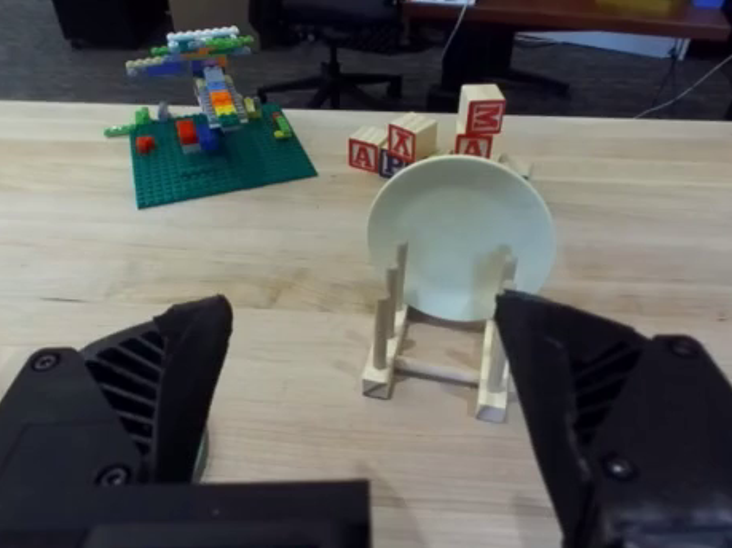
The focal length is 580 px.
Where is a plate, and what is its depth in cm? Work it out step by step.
Location: (456, 207)
Edges: (369, 238), (554, 238)
Apparent size = 554 - 369 = 185 px
Real size ≈ 10.9 cm
Depth = focal length * real size / apparent size = 580 * 10.9 / 185 = 34.2 cm
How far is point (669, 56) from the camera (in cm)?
275.4
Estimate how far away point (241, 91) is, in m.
2.699
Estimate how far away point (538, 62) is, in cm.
274.1
